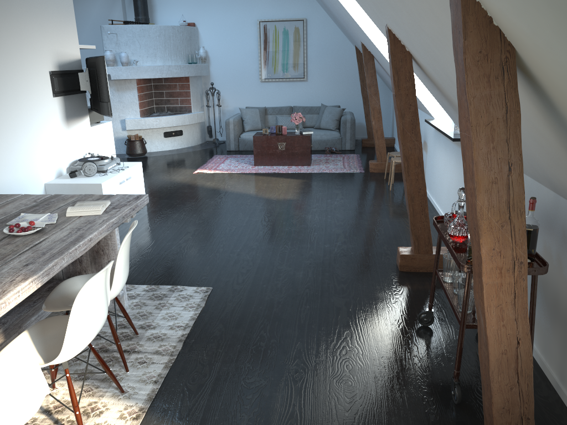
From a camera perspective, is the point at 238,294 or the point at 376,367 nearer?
the point at 376,367

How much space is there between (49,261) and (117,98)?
755 centimetres

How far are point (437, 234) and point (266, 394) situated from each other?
109 inches

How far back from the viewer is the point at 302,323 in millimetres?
3198

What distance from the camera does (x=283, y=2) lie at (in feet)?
31.7

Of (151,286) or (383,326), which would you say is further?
(151,286)

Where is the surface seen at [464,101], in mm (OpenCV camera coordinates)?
(576, -354, 1564)

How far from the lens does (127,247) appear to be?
2.68m

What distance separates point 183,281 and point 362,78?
253 inches

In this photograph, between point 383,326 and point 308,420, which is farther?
point 383,326

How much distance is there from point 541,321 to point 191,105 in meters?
8.38

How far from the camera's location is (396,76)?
138 inches

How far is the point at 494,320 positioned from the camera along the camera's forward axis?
172cm

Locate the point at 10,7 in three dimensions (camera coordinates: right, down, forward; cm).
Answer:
(-246, -185, 443)

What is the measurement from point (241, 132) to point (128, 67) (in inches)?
92.1

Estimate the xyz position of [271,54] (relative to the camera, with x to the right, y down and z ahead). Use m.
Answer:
(-0.25, -3.20, 9.94)

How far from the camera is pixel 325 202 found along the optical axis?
5875mm

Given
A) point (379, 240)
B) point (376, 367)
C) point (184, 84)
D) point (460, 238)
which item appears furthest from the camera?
point (184, 84)

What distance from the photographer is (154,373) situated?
2714 mm

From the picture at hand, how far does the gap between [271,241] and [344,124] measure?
16.0 ft

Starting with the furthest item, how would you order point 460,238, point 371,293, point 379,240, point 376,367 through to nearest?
1. point 379,240
2. point 371,293
3. point 376,367
4. point 460,238

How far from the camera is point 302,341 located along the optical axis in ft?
9.84

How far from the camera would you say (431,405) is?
7.94 feet
